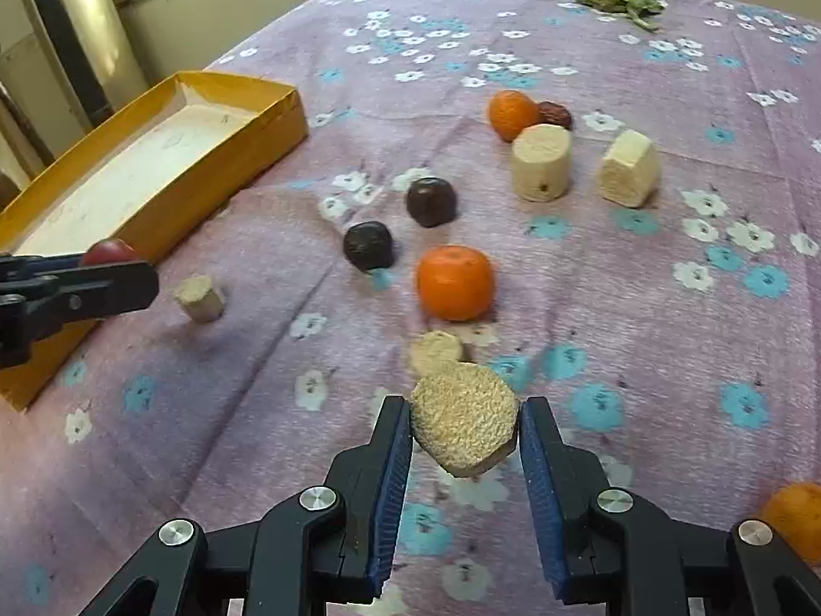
- If a sheet were pulled sideways across the picture so it covered the red tomato located at column 111, row 251 before the fruit located at column 453, row 276, which side would it come from, right or left?
- Left.
- Coming at the red tomato located at column 111, row 251 from the same side as the fruit located at column 453, row 276: is that the right or left in the camera image?
- Right.
- To back away from the yellow-rimmed shallow box located at column 171, row 158, should the gripper move toward the left or right side of the image?
- Right.
